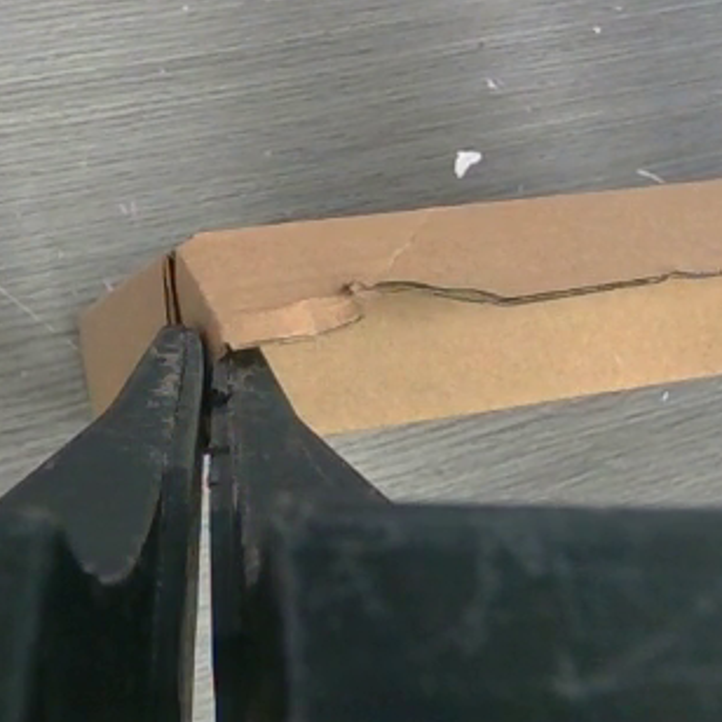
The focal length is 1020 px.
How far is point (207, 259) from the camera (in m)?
0.149
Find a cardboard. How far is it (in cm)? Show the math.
Pixel: (462, 308)
Edges: (639, 189), (659, 382)
Apparent size = √((659 − 639)² + (382 − 189)²) = 194 px
Physical size ≈ 3.3 cm
Depth = focal length × physical size ÷ apparent size = 1020 × 3.3 ÷ 194 = 17.4 cm
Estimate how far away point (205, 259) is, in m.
0.149
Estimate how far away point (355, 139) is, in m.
0.305
